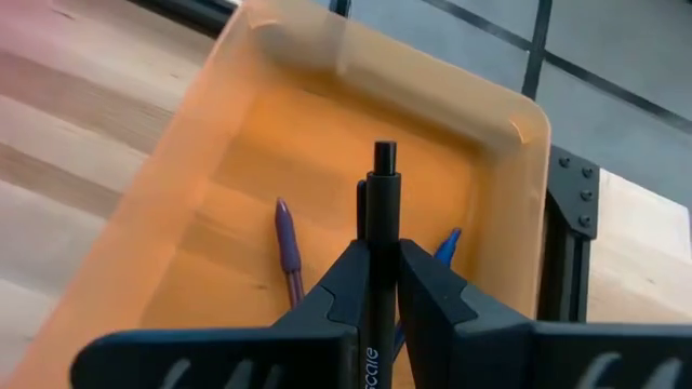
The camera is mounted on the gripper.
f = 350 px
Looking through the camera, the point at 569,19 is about 1804 mm away.
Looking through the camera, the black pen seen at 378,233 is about 100 mm away.
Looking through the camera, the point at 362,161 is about 243 mm away.
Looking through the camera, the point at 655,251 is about 285 mm away.
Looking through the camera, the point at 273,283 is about 203 mm away.
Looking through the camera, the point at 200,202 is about 208 mm away.
